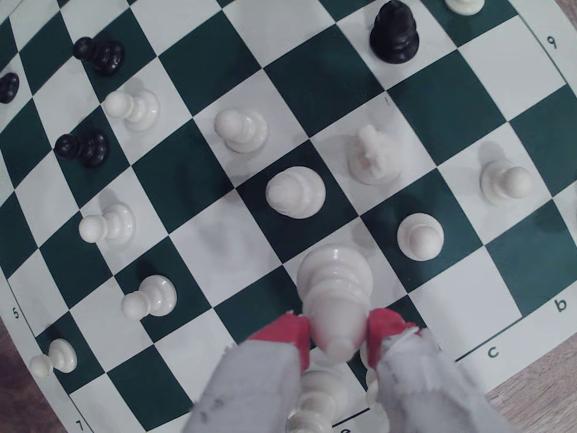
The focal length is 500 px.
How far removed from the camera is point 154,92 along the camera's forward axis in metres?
0.213

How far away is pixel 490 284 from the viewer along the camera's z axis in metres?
0.188

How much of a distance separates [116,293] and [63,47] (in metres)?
0.135

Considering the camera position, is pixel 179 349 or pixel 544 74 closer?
pixel 544 74

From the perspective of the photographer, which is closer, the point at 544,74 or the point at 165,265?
the point at 544,74

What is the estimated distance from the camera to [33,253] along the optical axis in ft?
0.756

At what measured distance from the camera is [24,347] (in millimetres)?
236

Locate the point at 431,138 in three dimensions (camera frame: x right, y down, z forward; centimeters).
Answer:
(5.7, -3.2, 19.1)

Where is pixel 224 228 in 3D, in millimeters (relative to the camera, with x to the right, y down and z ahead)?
(-27, 5, 208)

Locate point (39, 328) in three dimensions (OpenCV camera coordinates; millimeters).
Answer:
(-140, 61, 232)

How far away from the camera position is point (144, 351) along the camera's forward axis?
0.219 m

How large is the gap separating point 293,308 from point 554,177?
4.90 inches

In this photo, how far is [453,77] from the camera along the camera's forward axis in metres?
0.188

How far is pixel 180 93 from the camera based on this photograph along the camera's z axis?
21.0 centimetres

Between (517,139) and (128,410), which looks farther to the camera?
(128,410)

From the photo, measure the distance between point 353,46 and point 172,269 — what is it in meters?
0.124

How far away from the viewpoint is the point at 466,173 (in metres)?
0.189

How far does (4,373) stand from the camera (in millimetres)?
244

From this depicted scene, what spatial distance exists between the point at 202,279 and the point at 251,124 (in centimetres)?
7.0

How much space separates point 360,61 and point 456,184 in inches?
2.52

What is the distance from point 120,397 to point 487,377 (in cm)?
17.7
